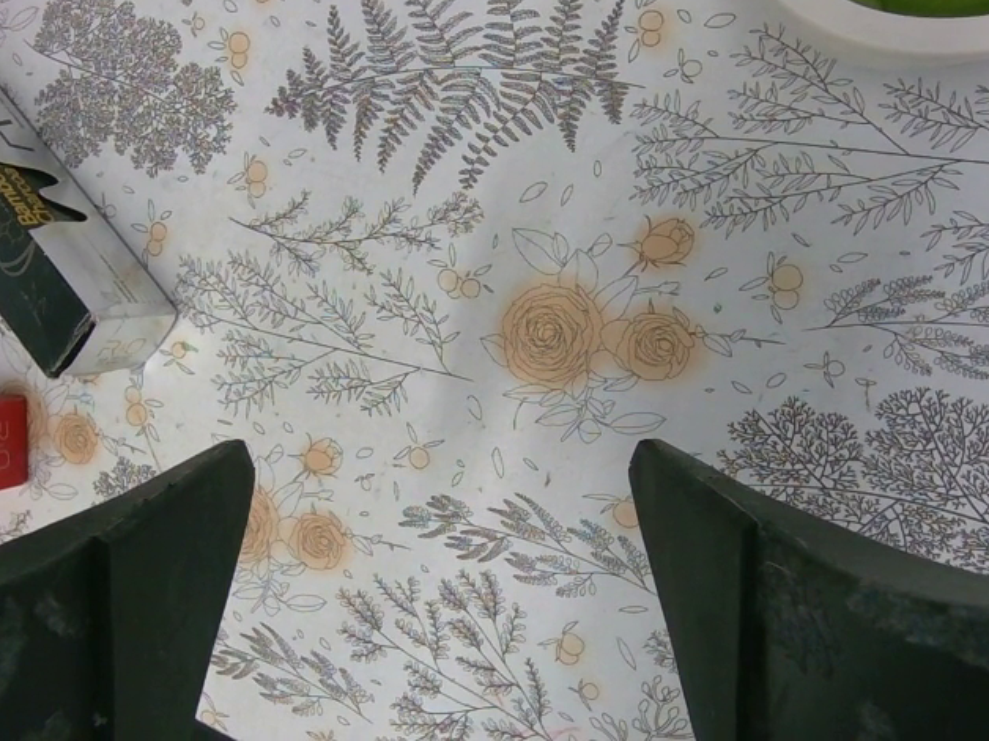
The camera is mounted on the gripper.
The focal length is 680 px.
Input: Should the jaws be shifted right to match up with the white oval plastic tub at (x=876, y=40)? Write 1 for yes and 0 for no.
Output: 1
Input: How much approach distance remains between the fingertips and the white oval plastic tub, in centimetres? Use a full sentence.
Output: Moving straight along its axis, the tool tip reaches the level of the white oval plastic tub after 8.8 centimetres.
